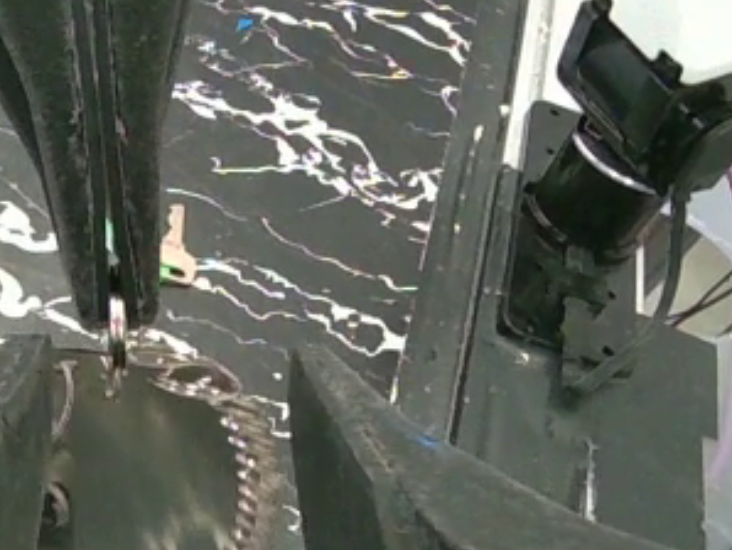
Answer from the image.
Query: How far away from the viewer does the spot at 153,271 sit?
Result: roughly 14.4 centimeters
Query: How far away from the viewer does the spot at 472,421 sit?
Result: roughly 47.2 centimeters
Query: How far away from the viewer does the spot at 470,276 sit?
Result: roughly 53.1 centimeters
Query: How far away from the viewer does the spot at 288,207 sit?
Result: roughly 51.7 centimeters
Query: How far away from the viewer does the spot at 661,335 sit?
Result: roughly 54.7 centimeters
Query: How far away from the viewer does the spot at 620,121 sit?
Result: roughly 48.1 centimeters
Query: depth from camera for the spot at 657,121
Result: roughly 46.3 centimeters
